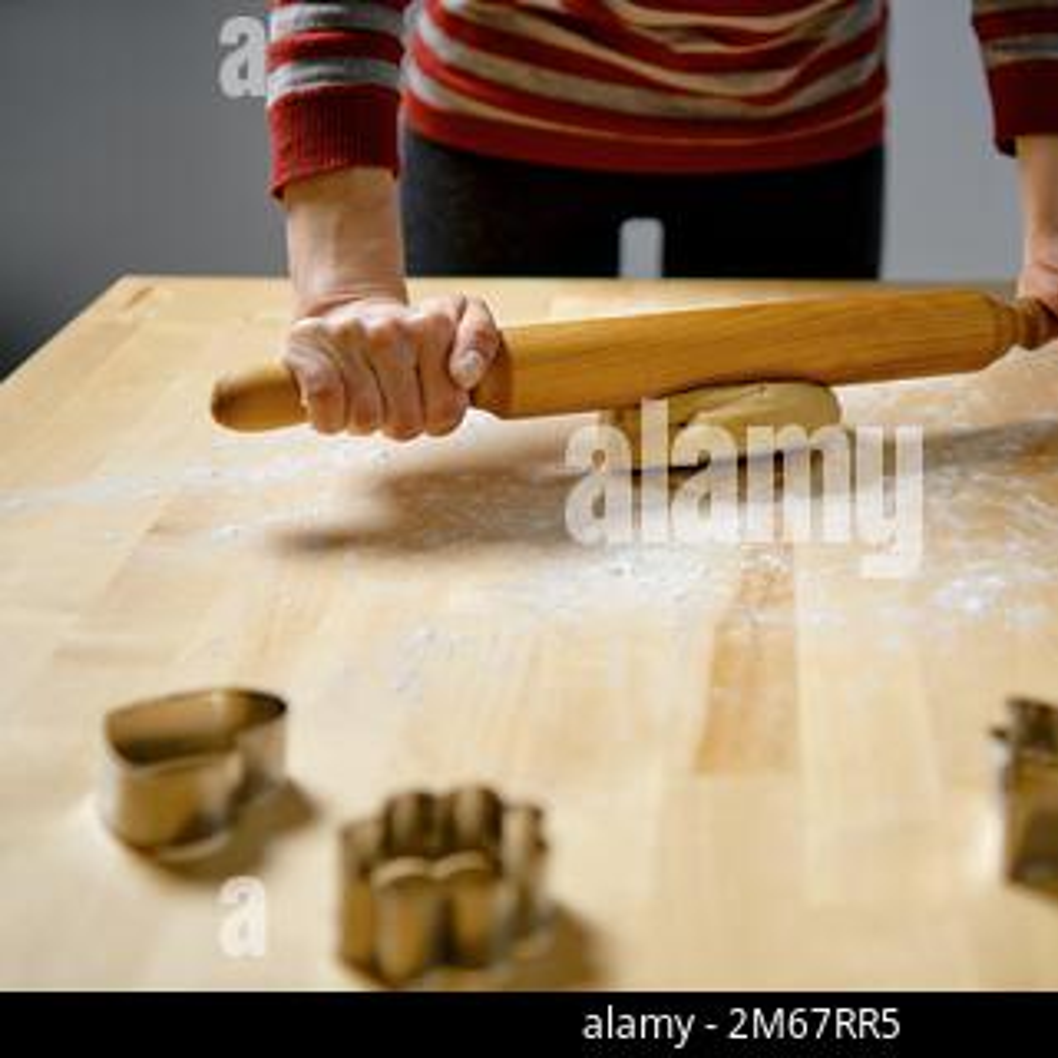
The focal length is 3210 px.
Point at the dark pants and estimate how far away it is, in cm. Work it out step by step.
Pixel: (603, 203)
Edge pixels: (405, 213), (881, 223)
Span in pixels = √((881 - 405)² + (223 - 213)²) = 476 px
Real span ≈ 26.8 cm
Depth = focal length · real span / span in pixels = 3210 · 26.8 / 476 = 180.7 cm
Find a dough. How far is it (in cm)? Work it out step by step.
Pixel: (732, 414)
Edge pixels: (606, 424), (838, 405)
Span in pixels = √((838 - 606)² + (424 - 405)²) = 233 px
Real span ≈ 10.5 cm
Depth = focal length · real span / span in pixels = 3210 · 10.5 / 233 = 144.7 cm
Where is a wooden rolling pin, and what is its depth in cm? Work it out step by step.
Pixel: (709, 352)
Edge pixels: (213, 405), (1053, 319)
Span in pixels = √((1053 - 213)² + (405 - 319)²) = 844 px
Real span ≈ 38.1 cm
Depth = focal length · real span / span in pixels = 3210 · 38.1 / 844 = 144.9 cm
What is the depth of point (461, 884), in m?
1.053
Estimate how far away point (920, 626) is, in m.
1.272
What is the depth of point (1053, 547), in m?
1.351
